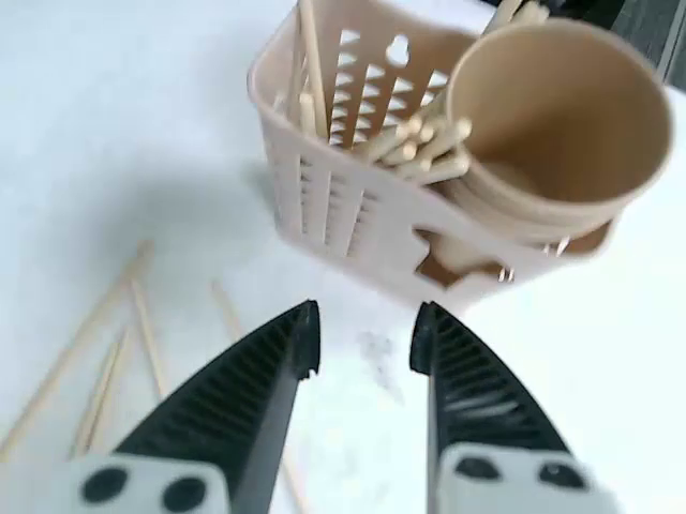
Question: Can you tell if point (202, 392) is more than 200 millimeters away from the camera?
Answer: no

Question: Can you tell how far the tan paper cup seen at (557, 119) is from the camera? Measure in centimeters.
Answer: 20 centimeters

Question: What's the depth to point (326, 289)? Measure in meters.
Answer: 0.32 meters

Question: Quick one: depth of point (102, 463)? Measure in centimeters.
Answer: 8 centimeters

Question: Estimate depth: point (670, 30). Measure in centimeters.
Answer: 139 centimeters

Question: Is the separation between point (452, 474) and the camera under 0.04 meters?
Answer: no

